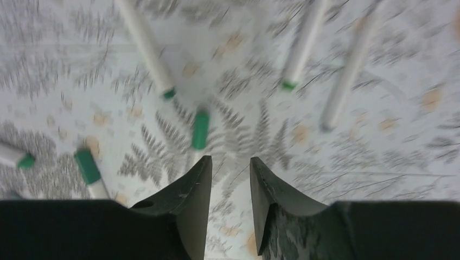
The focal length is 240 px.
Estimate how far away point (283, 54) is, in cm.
18.6
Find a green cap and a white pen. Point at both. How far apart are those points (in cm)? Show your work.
Green cap: at (83, 156), depth ~ 20.3 cm
White pen: at (141, 32), depth ~ 17.2 cm
Difference in the image plane ~ 11.4 cm
Depth difference = 20.3 - 17.2 = 3.1 cm
Distance = sqrt(difference in the image plane**2 + depth difference**2) = sqrt(11.4**2 + 3.1**2) = 11.8 cm
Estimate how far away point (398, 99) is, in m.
0.201
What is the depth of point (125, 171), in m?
0.215
